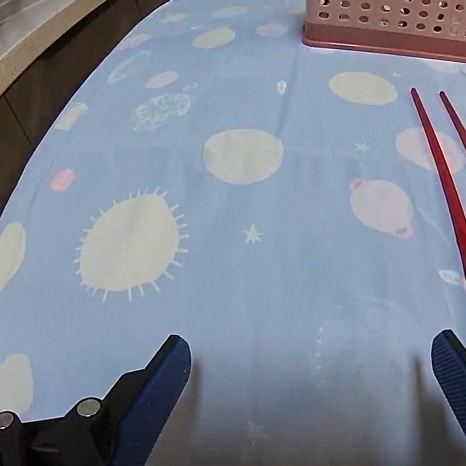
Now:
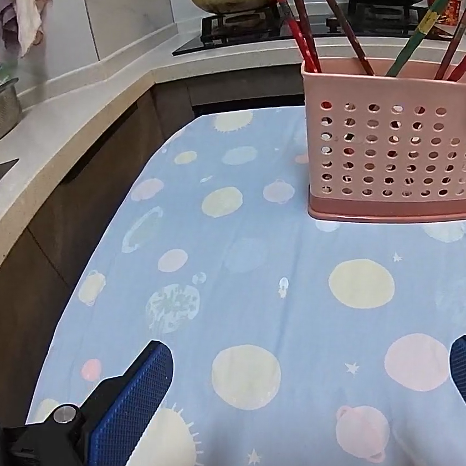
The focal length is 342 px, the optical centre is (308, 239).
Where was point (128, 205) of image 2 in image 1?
[114, 54]
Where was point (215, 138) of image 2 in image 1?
[204, 3]
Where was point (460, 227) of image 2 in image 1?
[454, 65]
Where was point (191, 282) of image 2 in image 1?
[182, 91]
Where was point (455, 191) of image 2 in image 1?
[449, 30]
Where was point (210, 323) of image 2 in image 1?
[202, 118]
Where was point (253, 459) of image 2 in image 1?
[252, 237]
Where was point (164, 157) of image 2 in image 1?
[151, 20]
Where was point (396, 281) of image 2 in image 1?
[397, 89]
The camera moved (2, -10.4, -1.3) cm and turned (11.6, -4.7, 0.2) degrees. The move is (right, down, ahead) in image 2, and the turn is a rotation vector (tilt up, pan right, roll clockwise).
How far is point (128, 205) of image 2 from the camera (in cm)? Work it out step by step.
Match in image 1: (114, 54)
Lens distortion: too large to triangulate
Depth by eye ~ 37.3 cm
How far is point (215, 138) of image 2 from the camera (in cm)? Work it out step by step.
Match in image 1: (204, 3)
Lens distortion: too large to triangulate
Depth by eye ~ 46.9 cm
